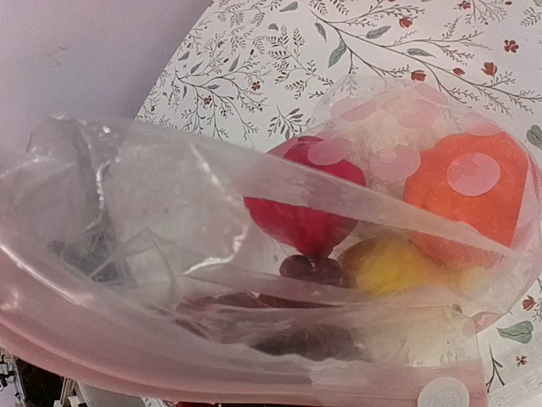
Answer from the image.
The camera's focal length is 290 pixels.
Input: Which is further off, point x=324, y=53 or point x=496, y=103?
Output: point x=324, y=53
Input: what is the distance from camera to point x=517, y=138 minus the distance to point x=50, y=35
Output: -175 millimetres
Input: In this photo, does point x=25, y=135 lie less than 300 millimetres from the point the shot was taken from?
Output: no
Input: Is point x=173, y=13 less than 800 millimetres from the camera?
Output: yes
